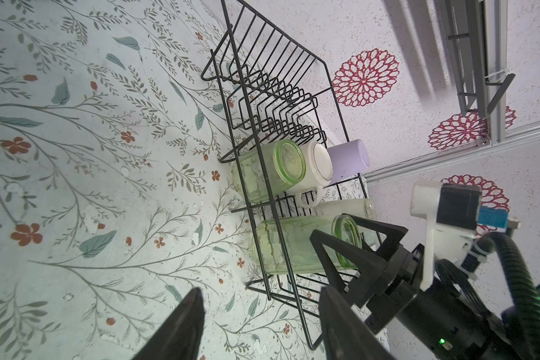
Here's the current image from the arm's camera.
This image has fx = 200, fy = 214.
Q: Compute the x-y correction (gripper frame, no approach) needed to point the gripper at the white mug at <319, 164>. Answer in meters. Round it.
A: right: 0.10 meters and down: 0.05 meters
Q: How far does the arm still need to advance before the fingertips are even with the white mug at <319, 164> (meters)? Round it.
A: around 0.28 meters
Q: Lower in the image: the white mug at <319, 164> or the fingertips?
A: the fingertips
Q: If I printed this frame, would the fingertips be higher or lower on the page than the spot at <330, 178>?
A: lower
